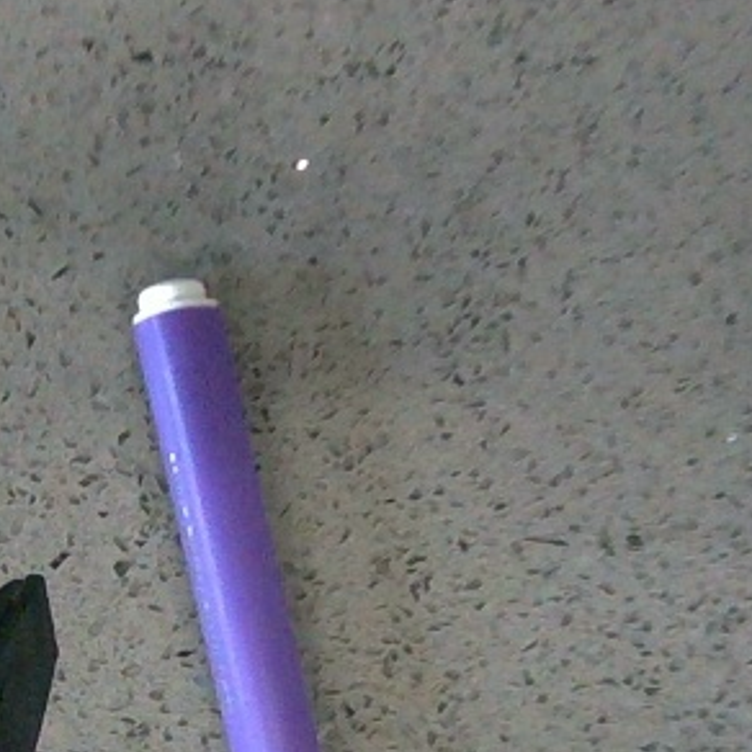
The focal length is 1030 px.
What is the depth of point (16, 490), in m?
0.18
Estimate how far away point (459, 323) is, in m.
0.20
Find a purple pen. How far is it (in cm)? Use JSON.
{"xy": [178, 328], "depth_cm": 17.6}
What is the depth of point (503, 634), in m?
0.19
